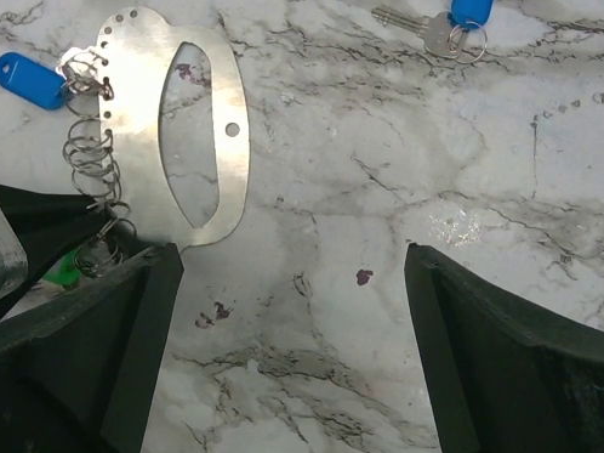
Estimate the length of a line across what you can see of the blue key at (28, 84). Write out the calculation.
Real size ~ 2.1 cm
Endpoints: (22, 97), (38, 65)
Size in pixels = sqrt((38 - 22)**2 + (97 - 65)**2) = 36 px
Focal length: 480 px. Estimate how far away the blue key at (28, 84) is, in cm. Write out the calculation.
Distance = focal length * real size / size in pixels = 480 * 2.1 / 36 = 28.0 cm
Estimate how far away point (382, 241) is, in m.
0.253
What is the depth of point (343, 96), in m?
0.260
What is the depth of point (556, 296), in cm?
24.3
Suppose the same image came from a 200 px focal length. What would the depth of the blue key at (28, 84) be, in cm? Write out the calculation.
Distance = focal length * real size / size in pixels = 200 * 2.1 / 36 = 11.7 cm
